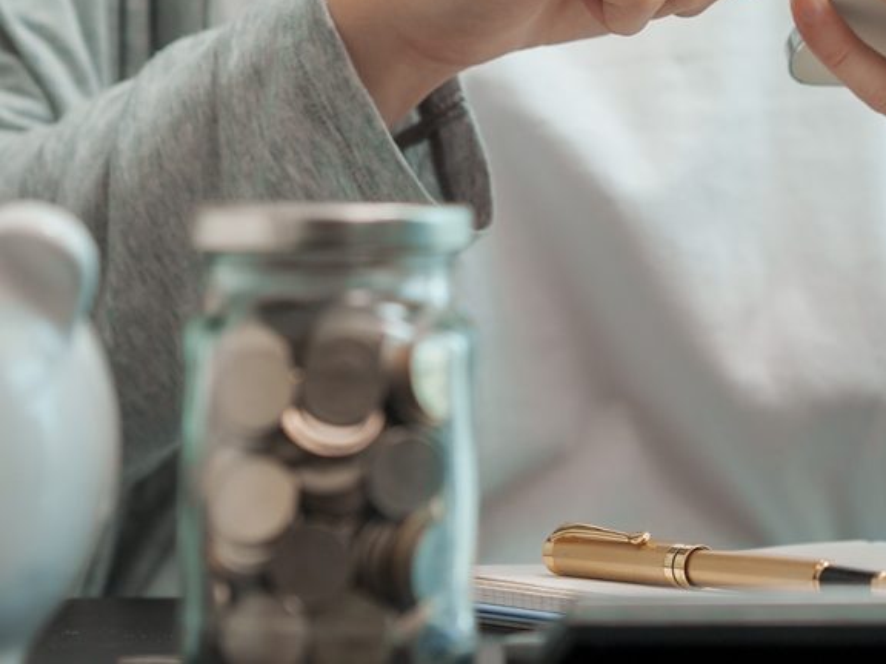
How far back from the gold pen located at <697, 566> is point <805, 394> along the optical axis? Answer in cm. That's about 41.0 centimetres.
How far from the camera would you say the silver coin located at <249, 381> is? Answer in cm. Its depth is about 69.1 centimetres.
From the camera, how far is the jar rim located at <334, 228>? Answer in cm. Around 68.3 centimetres.
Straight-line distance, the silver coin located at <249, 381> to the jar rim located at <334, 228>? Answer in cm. It comes to 4.2 centimetres.
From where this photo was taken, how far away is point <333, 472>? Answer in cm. Roughly 68.9 centimetres from the viewpoint.
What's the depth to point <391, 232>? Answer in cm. The camera is 68.8 centimetres from point <391, 232>.
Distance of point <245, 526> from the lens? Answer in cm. Roughly 68.9 centimetres from the viewpoint.
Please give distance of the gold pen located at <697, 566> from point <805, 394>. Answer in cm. They're about 41.1 centimetres apart.
